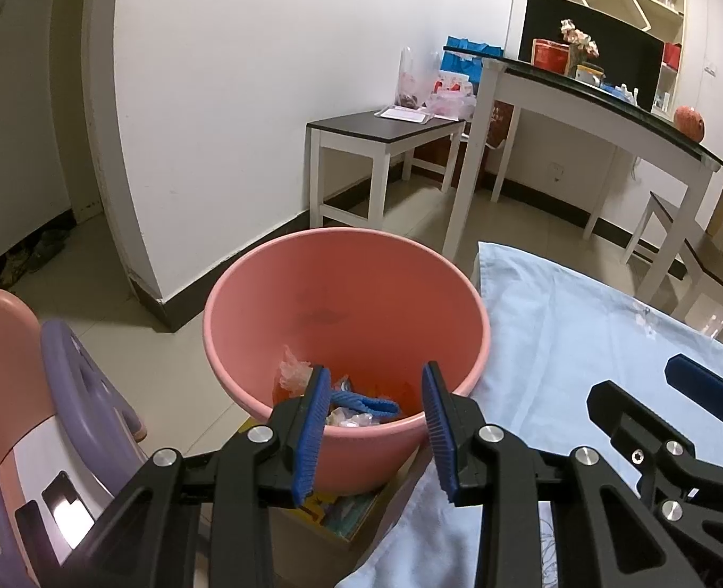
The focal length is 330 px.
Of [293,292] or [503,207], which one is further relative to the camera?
[503,207]

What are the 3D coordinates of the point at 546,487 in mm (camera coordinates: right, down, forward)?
(45, 49, 62)

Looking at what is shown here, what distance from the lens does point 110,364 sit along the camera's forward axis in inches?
28.44

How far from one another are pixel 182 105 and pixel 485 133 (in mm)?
729

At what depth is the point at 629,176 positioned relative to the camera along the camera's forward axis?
130.3cm

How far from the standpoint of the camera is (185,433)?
628 millimetres

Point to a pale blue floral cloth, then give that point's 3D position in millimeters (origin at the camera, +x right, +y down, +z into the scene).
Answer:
(577, 342), at (219, 51, 279)

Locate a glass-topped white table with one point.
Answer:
(582, 98)

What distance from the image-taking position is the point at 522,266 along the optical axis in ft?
1.148

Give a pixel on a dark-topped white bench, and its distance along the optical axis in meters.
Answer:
[375,135], 0.928 meters

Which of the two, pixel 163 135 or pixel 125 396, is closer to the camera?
pixel 163 135

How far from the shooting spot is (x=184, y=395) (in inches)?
27.68

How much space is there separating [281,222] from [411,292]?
2.892ft

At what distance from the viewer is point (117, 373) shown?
0.707 meters

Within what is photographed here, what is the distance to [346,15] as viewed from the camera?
0.840m

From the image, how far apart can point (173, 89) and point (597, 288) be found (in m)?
0.874

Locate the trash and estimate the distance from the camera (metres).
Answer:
[343, 398], 0.342 metres

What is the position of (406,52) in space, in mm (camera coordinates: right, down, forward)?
(203, -1144, 1240)

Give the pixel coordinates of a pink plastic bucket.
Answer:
(289, 279)

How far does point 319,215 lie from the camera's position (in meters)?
1.224

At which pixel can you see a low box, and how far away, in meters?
(332, 515), 0.320 meters

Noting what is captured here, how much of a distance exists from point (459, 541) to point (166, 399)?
775 millimetres

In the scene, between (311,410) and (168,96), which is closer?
(311,410)
